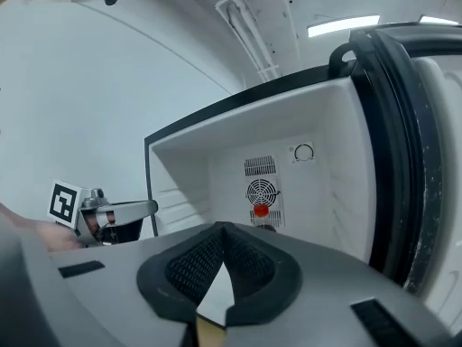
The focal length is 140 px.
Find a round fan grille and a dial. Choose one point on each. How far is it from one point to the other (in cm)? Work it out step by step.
Round fan grille: at (262, 192), depth ≈ 35.8 cm
Dial: at (302, 154), depth ≈ 31.1 cm
Offset across the image ≈ 13.8 cm
Depth offset = 35.8 − 31.1 = 4.7 cm
Distance = √(offset across the image² + depth offset²) = √(13.8² + 4.7²) = 14.6 cm
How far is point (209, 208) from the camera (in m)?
0.43
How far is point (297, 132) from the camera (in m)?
0.29
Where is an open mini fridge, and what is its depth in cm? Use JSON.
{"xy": [195, 161], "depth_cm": 41.2}
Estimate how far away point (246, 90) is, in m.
0.17
